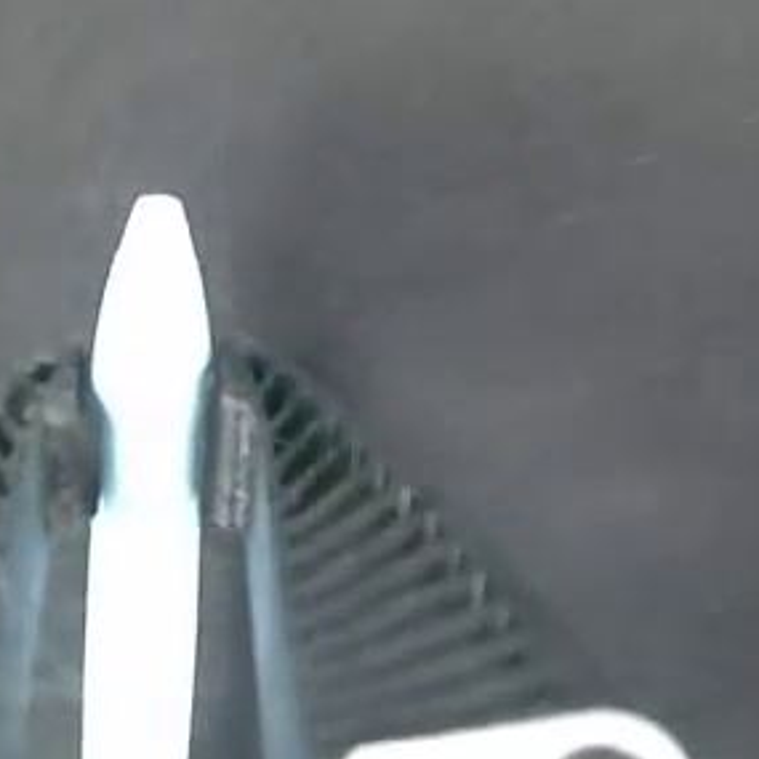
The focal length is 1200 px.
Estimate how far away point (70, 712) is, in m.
0.151
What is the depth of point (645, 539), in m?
0.154
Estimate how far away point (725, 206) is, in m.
0.141
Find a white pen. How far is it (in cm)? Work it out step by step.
Location: (147, 286)
Edges: (92, 530), (201, 533)
Span in the image = sqrt((201 - 92)**2 + (533 - 530)**2) = 109 px
Real span ~ 1.2 cm
Depth = focal length * real span / span in the image = 1200 * 1.2 / 109 = 13.2 cm
